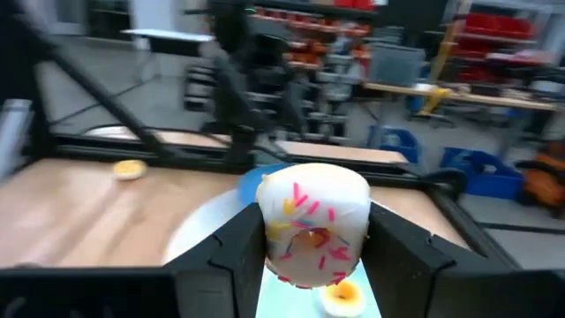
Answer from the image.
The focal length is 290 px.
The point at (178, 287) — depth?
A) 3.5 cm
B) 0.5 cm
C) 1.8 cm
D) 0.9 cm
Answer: A)
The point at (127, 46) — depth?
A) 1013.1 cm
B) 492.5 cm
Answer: B)
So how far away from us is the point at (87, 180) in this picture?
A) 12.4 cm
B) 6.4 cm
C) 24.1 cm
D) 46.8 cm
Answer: D)
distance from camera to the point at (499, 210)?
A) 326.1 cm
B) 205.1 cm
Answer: B)
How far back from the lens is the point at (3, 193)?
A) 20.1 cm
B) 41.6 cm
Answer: B)
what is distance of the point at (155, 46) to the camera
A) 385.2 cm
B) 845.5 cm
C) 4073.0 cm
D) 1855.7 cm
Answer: A)
